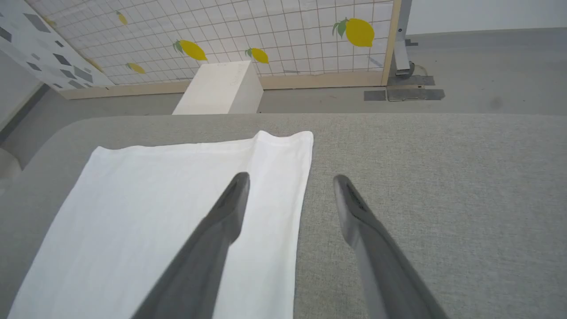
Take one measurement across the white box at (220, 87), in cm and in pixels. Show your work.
Real size ≈ 27.3 cm
Opposite edges: (187, 88), (261, 86)
Size in the image = √((261 − 187)² + (88 − 86)²) = 74 px
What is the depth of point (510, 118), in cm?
24.3
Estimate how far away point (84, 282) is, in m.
0.230
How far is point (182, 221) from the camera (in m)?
0.244
